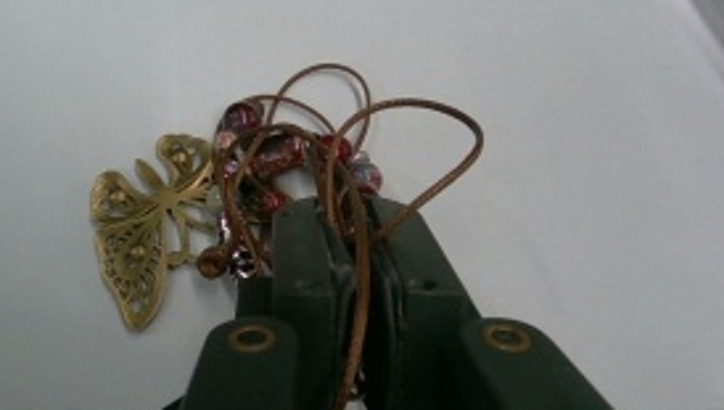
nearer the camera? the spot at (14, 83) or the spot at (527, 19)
spot at (14, 83)
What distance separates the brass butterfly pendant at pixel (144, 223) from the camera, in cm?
13.1
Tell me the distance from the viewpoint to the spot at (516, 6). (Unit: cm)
17.7
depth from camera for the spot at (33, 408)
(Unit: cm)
11.3
